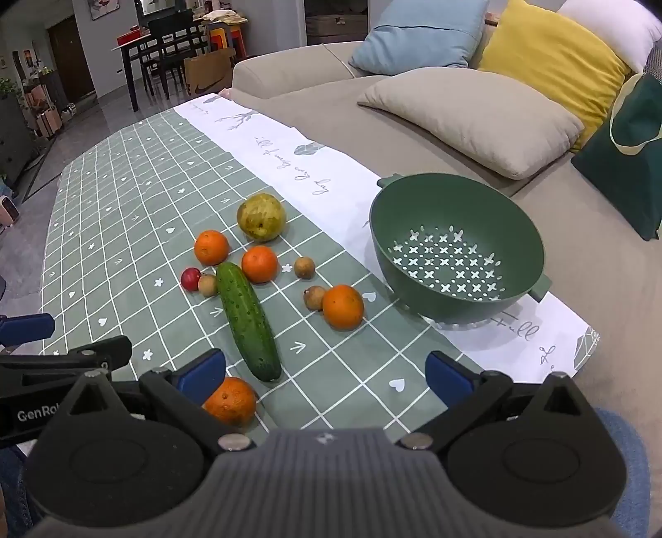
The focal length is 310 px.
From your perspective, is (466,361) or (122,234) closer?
(466,361)

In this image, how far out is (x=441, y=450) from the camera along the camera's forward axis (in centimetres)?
5.5

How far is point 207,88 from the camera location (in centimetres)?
205.0

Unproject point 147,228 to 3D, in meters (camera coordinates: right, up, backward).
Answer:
(-0.290, 0.083, -0.437)

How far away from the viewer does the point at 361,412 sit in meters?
0.26

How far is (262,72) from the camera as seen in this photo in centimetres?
83.2

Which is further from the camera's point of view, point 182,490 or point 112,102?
point 112,102

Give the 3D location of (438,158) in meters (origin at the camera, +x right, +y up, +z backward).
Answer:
(0.203, 0.223, -0.515)

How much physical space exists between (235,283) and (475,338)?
26.0 centimetres

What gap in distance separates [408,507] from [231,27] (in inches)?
120.41

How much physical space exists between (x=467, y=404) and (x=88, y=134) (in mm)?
3599

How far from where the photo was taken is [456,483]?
0.04 meters

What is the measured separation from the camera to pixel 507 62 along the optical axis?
1.970 feet

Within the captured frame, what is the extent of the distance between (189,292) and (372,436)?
1.130 ft

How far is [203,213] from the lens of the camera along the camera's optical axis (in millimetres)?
448

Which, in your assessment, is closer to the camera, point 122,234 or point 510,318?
point 510,318

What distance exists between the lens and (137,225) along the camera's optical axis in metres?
0.45

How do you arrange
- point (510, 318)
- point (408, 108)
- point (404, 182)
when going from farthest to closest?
point (408, 108) > point (404, 182) > point (510, 318)

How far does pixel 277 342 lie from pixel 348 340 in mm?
72

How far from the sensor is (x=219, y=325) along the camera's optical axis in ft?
1.06

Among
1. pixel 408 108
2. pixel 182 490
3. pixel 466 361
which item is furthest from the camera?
pixel 408 108

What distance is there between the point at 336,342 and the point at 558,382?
0.25 metres

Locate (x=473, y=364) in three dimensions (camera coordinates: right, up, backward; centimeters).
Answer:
(14.4, -8.4, -27.7)
